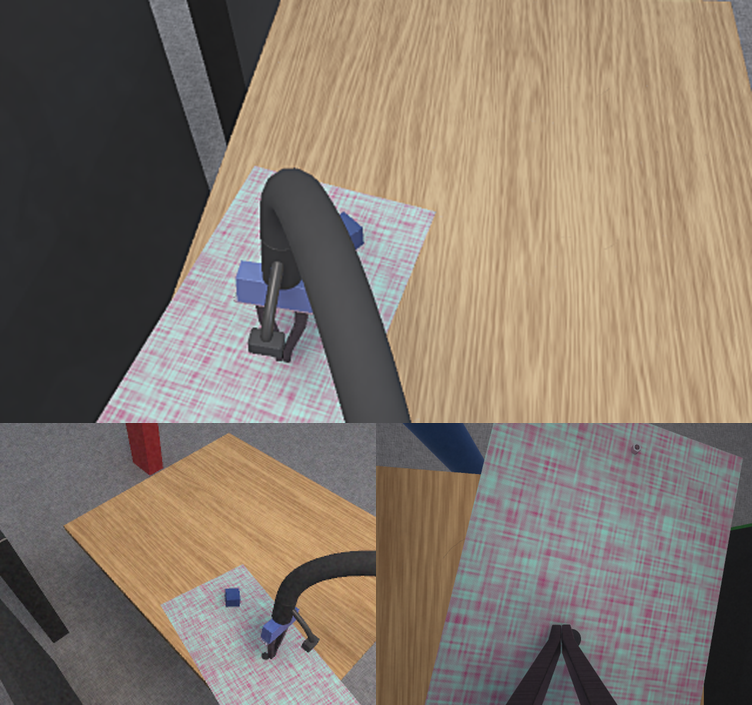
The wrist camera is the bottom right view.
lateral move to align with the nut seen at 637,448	right 93 millimetres
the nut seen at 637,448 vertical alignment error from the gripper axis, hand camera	up 210 millimetres
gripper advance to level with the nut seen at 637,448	35 millimetres
